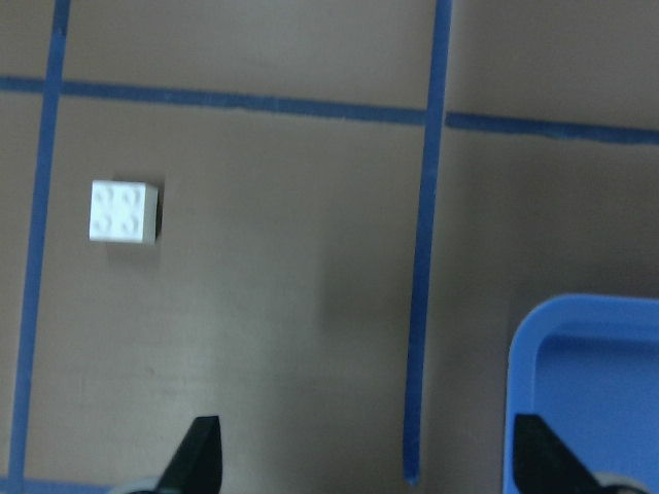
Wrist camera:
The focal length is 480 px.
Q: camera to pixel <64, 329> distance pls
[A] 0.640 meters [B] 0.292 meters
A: B
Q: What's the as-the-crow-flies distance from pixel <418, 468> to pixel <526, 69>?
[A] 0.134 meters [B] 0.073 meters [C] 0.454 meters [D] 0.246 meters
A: D
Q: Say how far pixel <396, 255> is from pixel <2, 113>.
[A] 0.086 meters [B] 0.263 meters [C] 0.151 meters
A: B
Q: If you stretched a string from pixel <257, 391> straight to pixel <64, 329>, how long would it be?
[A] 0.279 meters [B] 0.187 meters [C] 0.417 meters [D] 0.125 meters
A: D
